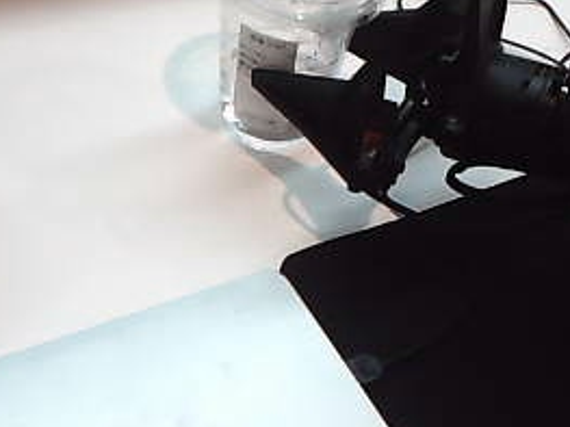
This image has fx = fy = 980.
What's the camera's distance to the surface at (x=451, y=254)?
(A) 8.9 inches (B) 32.2 inches (C) 13.6 inches (D) 20.9 inches
=> D
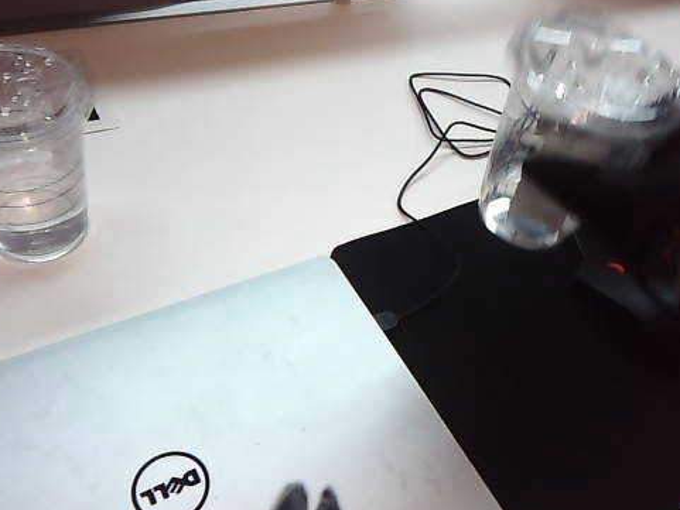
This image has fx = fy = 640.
What's the camera's distance to the surface at (x=549, y=380)?
(A) 47.9 inches (B) 18.0 inches (C) 29.4 inches (D) 11.0 inches
=> B
